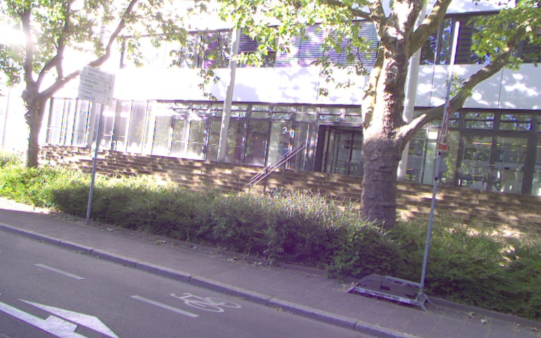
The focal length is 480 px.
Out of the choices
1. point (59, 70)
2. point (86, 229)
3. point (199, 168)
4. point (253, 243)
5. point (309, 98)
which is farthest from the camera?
point (309, 98)

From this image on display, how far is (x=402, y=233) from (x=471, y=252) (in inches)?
46.1

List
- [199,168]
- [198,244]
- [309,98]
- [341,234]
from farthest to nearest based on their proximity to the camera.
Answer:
[309,98]
[199,168]
[198,244]
[341,234]

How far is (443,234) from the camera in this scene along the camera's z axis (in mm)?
9545

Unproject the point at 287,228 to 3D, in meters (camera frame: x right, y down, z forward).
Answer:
(0.31, 1.05, 8.83)

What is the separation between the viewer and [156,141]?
2776cm

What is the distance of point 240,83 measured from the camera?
976 inches

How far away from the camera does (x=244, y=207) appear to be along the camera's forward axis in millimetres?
9651

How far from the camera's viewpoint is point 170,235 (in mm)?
10226

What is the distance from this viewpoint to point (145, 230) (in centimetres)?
1050

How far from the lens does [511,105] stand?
19187 mm

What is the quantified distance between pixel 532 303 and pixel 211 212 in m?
5.70

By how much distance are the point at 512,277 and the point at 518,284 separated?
519 millimetres

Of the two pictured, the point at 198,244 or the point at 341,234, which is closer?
the point at 341,234

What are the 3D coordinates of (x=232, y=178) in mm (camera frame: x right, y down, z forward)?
(-1491, 354, 18406)

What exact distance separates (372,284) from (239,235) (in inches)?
112

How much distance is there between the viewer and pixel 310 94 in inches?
904

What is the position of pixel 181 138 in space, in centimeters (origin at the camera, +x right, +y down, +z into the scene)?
(-549, -179, 2913)

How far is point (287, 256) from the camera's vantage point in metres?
8.92

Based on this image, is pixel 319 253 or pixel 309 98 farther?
pixel 309 98

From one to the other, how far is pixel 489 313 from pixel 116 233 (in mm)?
7298

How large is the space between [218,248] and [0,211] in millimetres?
5851

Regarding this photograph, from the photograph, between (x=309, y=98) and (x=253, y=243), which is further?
(x=309, y=98)
